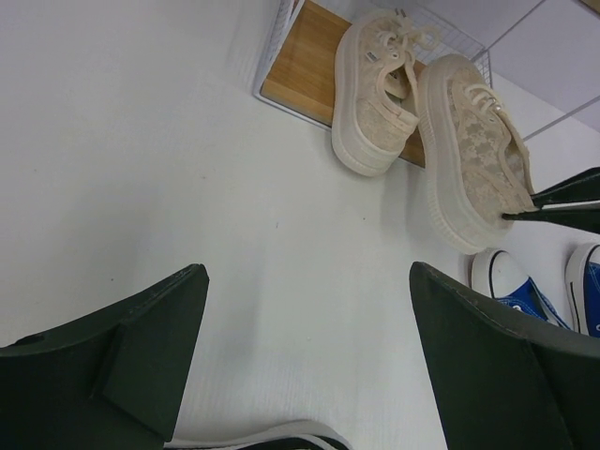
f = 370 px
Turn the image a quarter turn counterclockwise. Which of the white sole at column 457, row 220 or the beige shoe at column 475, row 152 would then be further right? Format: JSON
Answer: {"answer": "the white sole"}
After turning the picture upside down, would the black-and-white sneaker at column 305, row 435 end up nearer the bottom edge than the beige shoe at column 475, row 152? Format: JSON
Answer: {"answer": "no"}
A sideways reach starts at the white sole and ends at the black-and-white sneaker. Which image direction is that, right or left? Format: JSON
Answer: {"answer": "left"}
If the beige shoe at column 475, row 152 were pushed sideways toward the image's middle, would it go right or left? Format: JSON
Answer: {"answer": "left"}
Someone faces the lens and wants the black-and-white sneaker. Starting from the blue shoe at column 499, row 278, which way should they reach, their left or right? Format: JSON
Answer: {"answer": "right"}
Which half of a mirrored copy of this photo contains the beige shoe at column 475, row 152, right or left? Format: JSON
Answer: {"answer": "left"}
